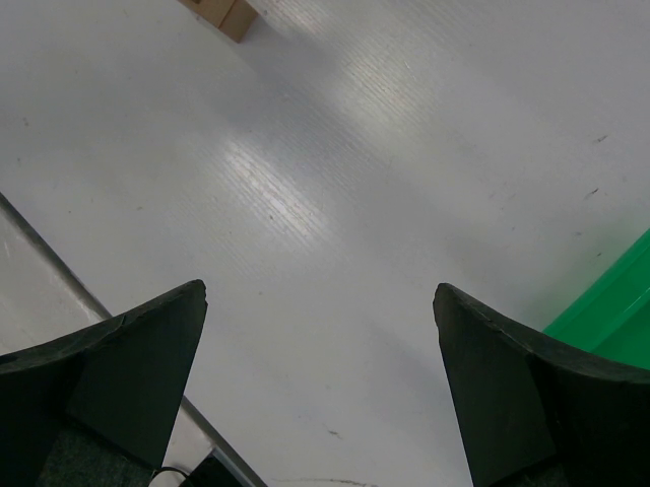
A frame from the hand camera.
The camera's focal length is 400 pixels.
the spot at (541, 203) observed depth (centimeters) = 28.3
the spot at (497, 251) to the spot at (581, 229) dist (centimeters) = 5.8
depth offset the spot at (265, 415) relative to the spot at (477, 110) (centimeters) = 7.6
the spot at (497, 251) range from camera (centimeters) = 29.5
the spot at (206, 369) camera range (centimeters) = 37.8
line length the spot at (206, 369) to the spot at (541, 203) (centimeters) = 32.2
est. distance the spot at (477, 110) to the spot at (265, 415) (centimeters) = 31.5
the spot at (581, 229) distance from lens (centimeters) = 27.8
